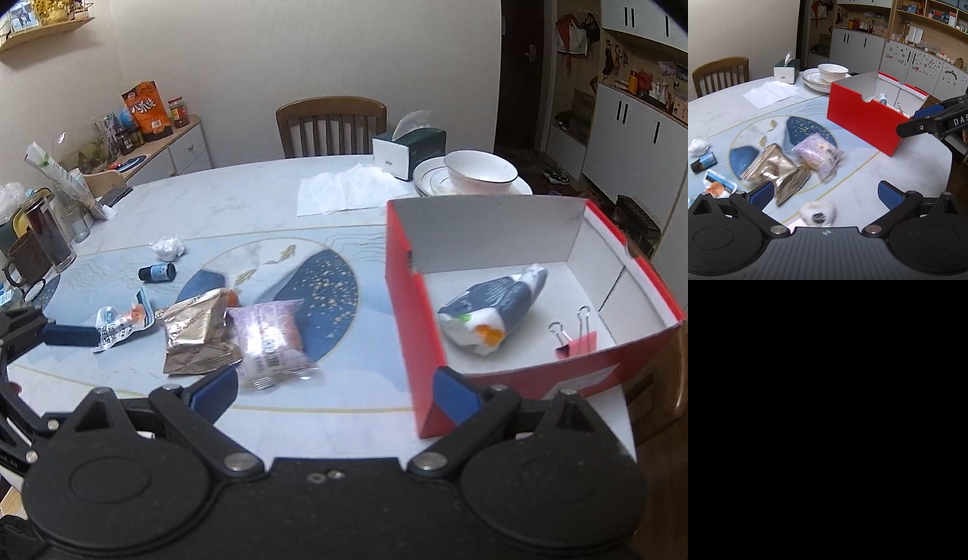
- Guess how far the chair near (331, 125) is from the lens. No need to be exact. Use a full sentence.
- The chair near (331, 125) lies at roughly 1210 mm from the camera.
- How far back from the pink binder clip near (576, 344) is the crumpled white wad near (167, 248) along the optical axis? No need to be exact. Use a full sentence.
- Seen from the camera, the crumpled white wad near (167, 248) lies further off than the pink binder clip near (576, 344) by about 189 mm.
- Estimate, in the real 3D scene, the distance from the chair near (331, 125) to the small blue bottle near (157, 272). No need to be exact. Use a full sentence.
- A string stretched from the chair near (331, 125) to the small blue bottle near (157, 272) would measure 1063 mm.
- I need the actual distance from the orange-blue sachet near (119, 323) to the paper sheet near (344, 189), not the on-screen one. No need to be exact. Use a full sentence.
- The paper sheet near (344, 189) lies at a distance from the orange-blue sachet near (119, 323) of about 436 mm.
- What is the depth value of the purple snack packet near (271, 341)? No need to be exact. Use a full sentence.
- From where the picture was taken, the purple snack packet near (271, 341) is about 295 mm away.
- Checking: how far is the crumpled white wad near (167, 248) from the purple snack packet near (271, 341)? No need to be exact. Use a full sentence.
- The 3D distance between the crumpled white wad near (167, 248) and the purple snack packet near (271, 341) comes to 286 mm.
